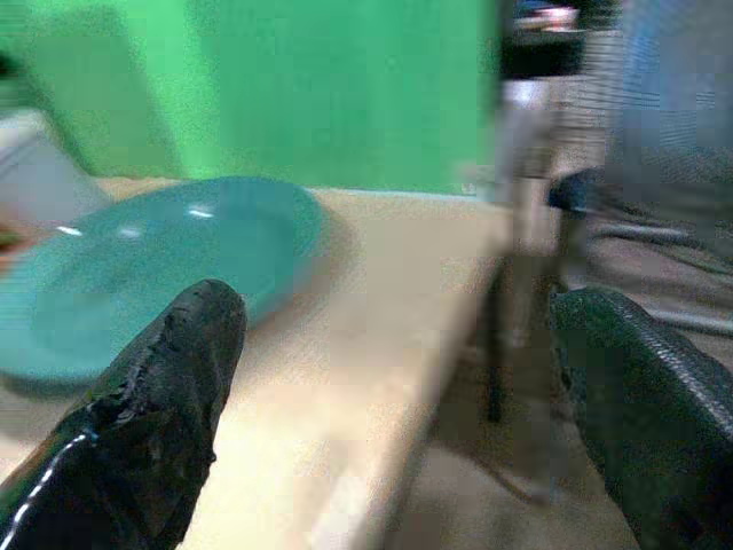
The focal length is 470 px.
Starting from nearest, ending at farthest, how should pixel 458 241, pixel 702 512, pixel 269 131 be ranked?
pixel 702 512 < pixel 458 241 < pixel 269 131

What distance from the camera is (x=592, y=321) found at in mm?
84

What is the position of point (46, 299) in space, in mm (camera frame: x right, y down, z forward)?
(-211, 21, 305)

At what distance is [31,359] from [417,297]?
0.217 m

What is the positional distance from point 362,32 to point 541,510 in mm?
823

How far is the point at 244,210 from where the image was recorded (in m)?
0.357

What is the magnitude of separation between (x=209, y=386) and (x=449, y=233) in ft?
0.896

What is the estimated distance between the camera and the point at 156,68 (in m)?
0.433

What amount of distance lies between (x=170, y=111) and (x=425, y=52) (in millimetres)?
269

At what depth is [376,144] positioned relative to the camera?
37.4 centimetres

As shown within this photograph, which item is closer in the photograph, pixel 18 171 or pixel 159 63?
pixel 18 171

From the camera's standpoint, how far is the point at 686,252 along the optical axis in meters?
0.693

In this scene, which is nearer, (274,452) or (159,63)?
(274,452)

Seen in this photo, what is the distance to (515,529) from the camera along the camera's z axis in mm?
797

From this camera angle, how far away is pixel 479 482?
0.857m

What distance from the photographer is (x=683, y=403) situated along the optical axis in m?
0.063

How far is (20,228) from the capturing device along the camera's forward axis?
14.15 inches

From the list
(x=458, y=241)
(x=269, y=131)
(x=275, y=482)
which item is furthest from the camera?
(x=269, y=131)

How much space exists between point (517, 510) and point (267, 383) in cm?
76.3

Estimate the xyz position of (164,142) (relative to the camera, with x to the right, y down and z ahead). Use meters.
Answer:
(-0.210, -0.130, 0.482)

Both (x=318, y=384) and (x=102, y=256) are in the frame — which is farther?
(x=102, y=256)

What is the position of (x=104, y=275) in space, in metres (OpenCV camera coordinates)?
(-0.185, 0.005, 0.328)

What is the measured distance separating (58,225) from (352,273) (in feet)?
0.789
